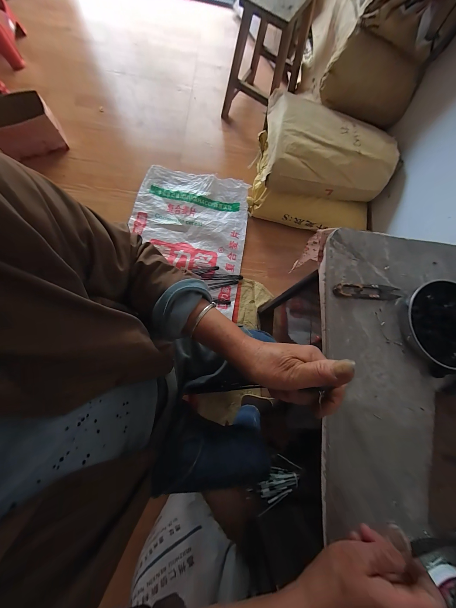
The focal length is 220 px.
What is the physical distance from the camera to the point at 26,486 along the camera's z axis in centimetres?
15.4

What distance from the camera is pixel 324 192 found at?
1.069 meters

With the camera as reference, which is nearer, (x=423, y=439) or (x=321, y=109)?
(x=423, y=439)

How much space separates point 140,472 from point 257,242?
1139mm

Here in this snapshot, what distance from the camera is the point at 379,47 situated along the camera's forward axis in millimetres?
898

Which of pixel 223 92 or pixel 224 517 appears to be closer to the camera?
pixel 224 517

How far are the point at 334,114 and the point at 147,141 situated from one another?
3.572 ft

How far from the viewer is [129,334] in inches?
8.30

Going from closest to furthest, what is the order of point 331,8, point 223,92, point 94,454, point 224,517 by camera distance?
point 94,454 → point 224,517 → point 331,8 → point 223,92

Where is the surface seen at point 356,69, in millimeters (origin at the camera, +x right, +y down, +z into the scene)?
(556, -1013, 932)

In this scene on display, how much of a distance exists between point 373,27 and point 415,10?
0.436 ft

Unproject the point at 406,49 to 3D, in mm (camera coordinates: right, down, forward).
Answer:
(720, -1025, 870)

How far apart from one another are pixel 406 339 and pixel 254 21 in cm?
194.9

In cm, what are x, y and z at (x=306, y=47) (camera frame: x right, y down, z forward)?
(46.5, -151.9, 127.8)

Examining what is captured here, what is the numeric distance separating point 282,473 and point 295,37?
2317 millimetres

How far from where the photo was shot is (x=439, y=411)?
335 mm

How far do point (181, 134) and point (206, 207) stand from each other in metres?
0.550

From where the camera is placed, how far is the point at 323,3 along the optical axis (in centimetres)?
113.1

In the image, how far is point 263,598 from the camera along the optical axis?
23.3 centimetres

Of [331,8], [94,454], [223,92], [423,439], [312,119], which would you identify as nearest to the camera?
[94,454]

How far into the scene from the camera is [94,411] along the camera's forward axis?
209 mm

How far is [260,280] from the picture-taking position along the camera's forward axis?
3.916ft

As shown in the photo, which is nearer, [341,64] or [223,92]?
[341,64]
